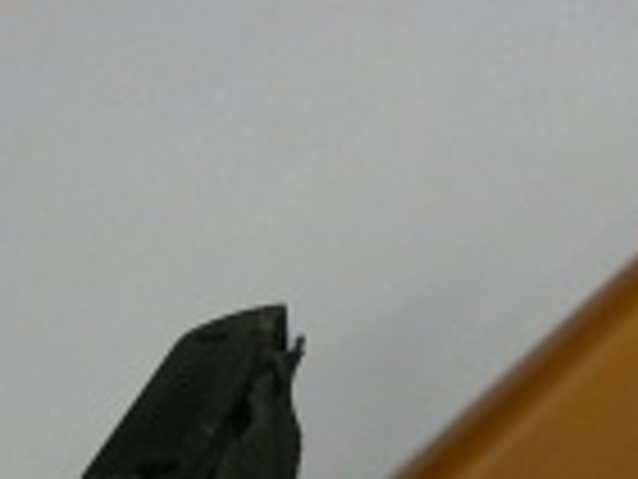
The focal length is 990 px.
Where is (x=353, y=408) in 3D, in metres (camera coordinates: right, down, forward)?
(0.009, 0.045, 0.259)

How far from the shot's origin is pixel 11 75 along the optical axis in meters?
0.336

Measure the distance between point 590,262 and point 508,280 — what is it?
2.6 centimetres

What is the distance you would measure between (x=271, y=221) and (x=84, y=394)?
0.074 m

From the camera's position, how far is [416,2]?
0.354 metres

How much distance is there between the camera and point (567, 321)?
10.30 inches

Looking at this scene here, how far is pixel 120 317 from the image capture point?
27.9cm

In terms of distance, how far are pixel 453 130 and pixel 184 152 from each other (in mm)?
84

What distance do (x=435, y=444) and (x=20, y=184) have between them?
0.150 metres

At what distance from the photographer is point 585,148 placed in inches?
12.29

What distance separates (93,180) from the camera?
30.9 centimetres

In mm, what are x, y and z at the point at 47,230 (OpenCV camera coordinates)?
(-77, -2, 298)

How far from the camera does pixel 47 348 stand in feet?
0.898

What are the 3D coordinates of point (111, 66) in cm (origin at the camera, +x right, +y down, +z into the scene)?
(-6.6, -5.5, 33.8)

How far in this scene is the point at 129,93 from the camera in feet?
1.084

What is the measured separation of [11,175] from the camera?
0.311m

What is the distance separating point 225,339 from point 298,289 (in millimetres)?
188
